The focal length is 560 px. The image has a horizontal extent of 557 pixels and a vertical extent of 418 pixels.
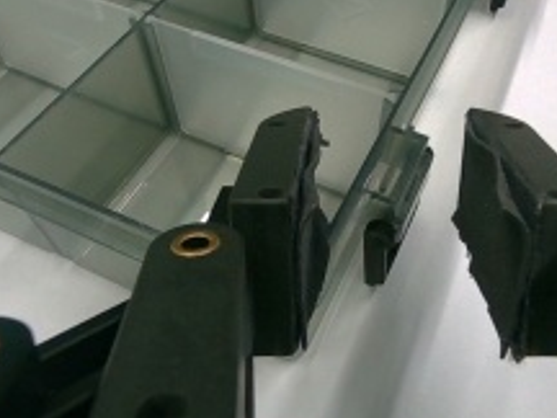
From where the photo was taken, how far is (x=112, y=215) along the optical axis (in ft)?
0.33

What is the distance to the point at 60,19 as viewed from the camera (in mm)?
150

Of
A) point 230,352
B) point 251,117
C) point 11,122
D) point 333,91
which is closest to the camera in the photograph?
point 230,352

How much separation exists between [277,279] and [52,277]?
0.09m

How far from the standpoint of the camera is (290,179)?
0.238 ft

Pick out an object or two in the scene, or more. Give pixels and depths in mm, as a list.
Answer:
- small dark latch (393,218): 110 mm

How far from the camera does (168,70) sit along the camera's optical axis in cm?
14.2

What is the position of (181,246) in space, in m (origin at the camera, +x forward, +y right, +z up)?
(0.068, -0.011, -0.004)

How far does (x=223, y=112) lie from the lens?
0.476ft

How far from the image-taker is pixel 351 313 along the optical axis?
13.1 cm

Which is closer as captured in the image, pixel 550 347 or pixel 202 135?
pixel 550 347

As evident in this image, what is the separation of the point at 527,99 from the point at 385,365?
0.10 meters

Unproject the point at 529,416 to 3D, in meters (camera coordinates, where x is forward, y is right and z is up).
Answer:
(0.115, 0.054, -0.044)

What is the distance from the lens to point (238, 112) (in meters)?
0.14

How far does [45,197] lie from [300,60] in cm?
10.0

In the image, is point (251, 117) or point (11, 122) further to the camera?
point (11, 122)

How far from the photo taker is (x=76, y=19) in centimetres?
14.7

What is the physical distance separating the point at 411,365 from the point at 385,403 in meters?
0.01
